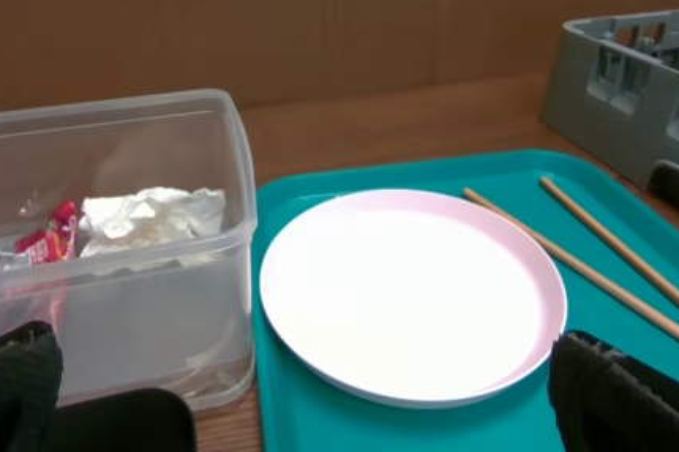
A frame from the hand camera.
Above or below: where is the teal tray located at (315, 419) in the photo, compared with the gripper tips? below
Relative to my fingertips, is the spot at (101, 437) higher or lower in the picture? lower
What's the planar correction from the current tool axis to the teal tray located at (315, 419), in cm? right by 0.4 centimetres and down by 16.1 centimetres
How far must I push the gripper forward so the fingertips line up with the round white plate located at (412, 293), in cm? roughly 19.5 centimetres
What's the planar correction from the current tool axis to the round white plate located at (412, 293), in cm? right by 6.8 centimetres and down by 14.8 centimetres
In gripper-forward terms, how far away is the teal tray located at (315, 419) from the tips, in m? roughly 0.110 metres
